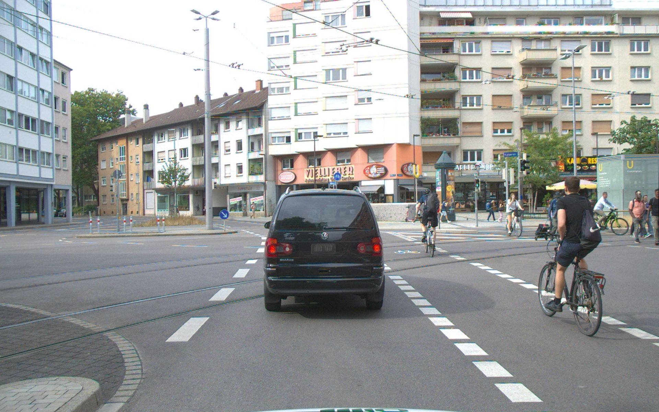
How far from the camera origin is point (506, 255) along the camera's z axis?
1570 cm

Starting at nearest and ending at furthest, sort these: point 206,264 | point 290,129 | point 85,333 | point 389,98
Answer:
point 85,333, point 206,264, point 389,98, point 290,129

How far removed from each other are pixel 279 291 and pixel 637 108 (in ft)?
207

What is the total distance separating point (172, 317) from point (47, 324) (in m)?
1.64

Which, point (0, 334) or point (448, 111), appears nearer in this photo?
point (0, 334)

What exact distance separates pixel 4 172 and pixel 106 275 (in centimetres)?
3956

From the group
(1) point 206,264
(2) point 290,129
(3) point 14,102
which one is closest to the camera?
(1) point 206,264

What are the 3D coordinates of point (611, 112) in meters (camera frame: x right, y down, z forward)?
(29.73, -9.25, 59.63)

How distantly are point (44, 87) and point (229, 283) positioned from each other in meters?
50.4

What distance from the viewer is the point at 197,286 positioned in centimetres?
1067

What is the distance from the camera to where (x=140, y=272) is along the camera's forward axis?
13410 mm

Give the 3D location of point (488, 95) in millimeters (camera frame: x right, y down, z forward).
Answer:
(16402, -10863, 59011)

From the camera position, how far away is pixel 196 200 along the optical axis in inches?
3047

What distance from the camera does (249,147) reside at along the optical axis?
2705 inches

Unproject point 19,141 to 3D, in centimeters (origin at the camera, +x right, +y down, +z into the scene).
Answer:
(-2735, -503, 4810)

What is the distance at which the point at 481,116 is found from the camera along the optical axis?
194 feet

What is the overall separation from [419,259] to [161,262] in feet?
23.8

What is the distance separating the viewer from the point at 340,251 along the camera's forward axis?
7.26 metres

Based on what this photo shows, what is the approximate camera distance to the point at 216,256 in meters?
17.0

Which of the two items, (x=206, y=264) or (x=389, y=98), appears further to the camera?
(x=389, y=98)

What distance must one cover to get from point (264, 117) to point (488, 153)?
26390mm

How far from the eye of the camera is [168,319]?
7.64 meters

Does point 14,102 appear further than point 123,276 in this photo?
Yes
